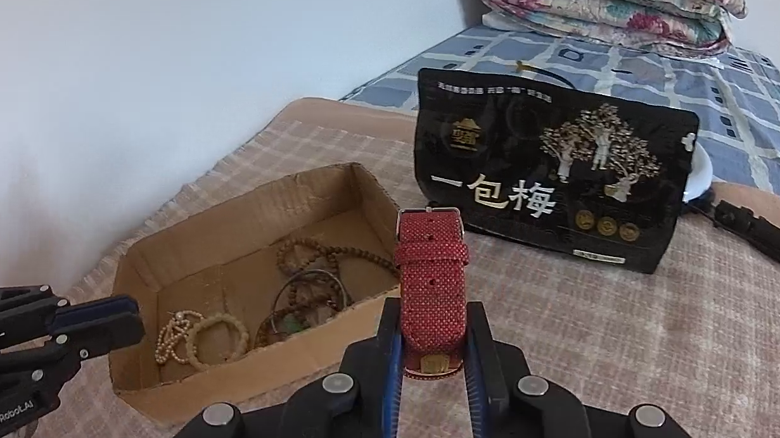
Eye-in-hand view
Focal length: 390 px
Operator: Camera-to-black snack bag located at <583, 175> range?
Robot: about 29.9 cm
Operator: Hey, how wide's the red woven strap located at <432, 254>?
Robot: about 1.8 cm
Operator: Determine the distance from the black snack bag located at <583, 175> to the red woven strap located at <432, 254>.
Robot: about 23.0 cm
